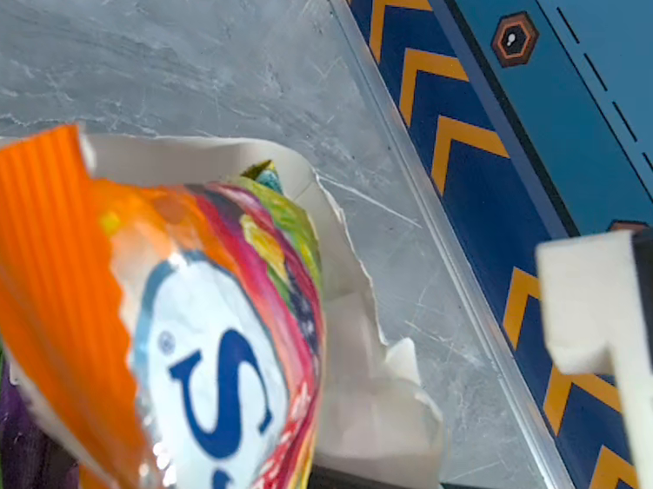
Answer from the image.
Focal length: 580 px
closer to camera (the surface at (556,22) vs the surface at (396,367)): surface at (396,367)
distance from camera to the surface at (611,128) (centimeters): 53.7
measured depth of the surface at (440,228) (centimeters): 64.0
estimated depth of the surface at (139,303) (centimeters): 7.5
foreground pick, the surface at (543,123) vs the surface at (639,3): surface at (639,3)
